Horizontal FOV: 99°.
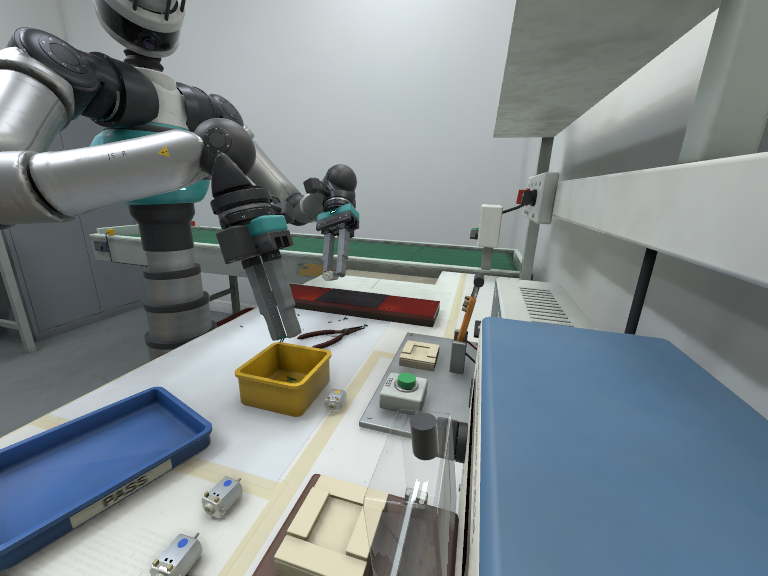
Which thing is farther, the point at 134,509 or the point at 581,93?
the point at 581,93

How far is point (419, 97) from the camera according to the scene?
190.2cm

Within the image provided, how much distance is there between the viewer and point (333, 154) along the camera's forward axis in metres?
2.131

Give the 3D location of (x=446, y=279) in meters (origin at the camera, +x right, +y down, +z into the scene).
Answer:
(0.190, -0.026, 1.003)

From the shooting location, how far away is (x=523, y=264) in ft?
3.267

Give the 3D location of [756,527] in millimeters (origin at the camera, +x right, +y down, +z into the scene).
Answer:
(104, 67, 92)

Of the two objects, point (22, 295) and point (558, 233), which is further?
point (22, 295)

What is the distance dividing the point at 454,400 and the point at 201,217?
8.867ft

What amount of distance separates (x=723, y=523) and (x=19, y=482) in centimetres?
46.8

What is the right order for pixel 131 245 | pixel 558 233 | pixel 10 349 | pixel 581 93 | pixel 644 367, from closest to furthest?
1. pixel 644 367
2. pixel 581 93
3. pixel 558 233
4. pixel 131 245
5. pixel 10 349

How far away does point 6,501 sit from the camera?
0.886 feet

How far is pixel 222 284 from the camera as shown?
267.0cm

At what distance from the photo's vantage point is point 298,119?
213.3 centimetres

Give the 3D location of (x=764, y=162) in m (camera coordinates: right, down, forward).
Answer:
(0.176, -0.058, 0.153)

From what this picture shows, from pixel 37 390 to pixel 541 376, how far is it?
7.835ft

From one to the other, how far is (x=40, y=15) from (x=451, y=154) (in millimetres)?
3030

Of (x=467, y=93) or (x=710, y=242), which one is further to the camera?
(x=467, y=93)

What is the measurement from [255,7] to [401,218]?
156.3 cm

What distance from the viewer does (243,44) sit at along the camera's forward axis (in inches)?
82.79

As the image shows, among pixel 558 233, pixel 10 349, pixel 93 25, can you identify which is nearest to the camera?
pixel 558 233

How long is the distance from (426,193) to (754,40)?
188.7cm

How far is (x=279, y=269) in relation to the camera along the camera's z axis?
1.330 feet

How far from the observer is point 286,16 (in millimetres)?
1986
